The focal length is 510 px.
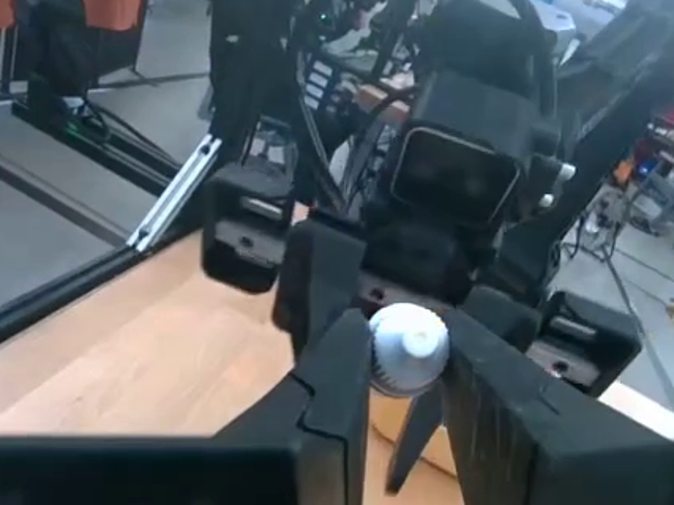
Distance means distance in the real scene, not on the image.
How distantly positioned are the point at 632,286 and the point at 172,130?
3.630 meters

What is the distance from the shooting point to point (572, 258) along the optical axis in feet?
13.035

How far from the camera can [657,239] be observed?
16.554 ft

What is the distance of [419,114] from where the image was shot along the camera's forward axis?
0.632 feet

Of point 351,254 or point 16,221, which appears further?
point 16,221

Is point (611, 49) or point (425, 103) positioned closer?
point (425, 103)

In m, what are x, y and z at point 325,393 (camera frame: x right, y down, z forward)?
(-0.001, 0.020, 0.071)

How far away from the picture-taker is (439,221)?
21.5cm

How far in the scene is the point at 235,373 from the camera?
45.8 cm

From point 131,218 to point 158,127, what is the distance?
8.763 ft

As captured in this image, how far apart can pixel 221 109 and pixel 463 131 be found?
455 mm

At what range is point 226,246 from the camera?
0.748 ft

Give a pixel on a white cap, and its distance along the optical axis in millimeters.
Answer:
(406,343), 91 millimeters

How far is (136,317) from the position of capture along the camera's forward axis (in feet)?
1.535

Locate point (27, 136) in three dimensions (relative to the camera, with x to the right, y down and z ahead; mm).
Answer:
(-1378, -517, 2311)

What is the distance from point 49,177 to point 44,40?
1.707 m

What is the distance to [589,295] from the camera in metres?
3.454
